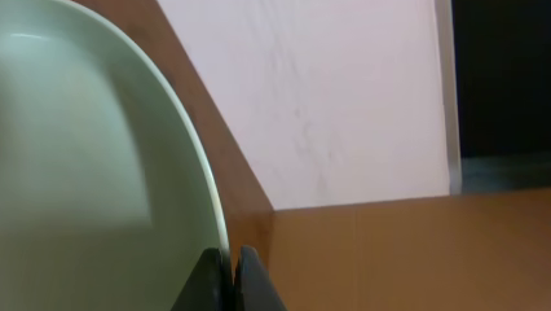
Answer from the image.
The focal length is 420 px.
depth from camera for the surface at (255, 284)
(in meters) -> About 0.076 m.
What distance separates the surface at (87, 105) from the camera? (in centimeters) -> 13.3 cm or so.
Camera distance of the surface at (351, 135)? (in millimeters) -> Around 774 mm.
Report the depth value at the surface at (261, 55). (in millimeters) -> The depth is 654 mm.
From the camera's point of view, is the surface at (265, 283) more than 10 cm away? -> No.
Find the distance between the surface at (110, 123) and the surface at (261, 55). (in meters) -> It's about 0.543 m.
